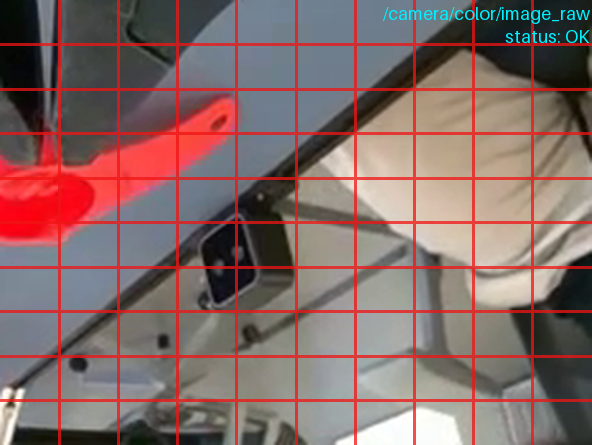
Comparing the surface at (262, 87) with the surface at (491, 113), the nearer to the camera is the surface at (262, 87).
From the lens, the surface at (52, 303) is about 19.8 inches away.
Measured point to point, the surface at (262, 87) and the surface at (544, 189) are 13.5 inches apart.
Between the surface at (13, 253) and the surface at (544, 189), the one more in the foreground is the surface at (13, 253).
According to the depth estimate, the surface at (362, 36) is 13.9 inches from the camera.
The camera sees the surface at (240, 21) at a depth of 12.8 inches.
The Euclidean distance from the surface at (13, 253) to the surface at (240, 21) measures 7.7 inches.
